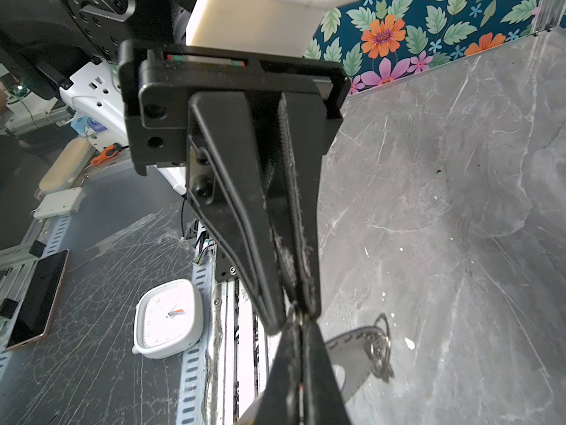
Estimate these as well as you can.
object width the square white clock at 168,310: 10.3 cm
